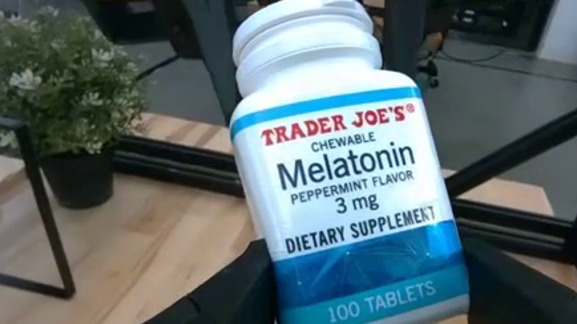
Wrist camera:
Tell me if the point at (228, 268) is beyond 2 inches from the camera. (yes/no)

yes

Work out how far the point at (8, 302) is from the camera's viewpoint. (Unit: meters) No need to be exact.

0.42 meters

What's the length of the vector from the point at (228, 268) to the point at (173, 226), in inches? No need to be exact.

18 inches

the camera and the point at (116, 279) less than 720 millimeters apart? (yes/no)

yes

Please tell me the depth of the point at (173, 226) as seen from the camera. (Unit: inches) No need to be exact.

21 inches

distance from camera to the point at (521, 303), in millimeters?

70 millimeters

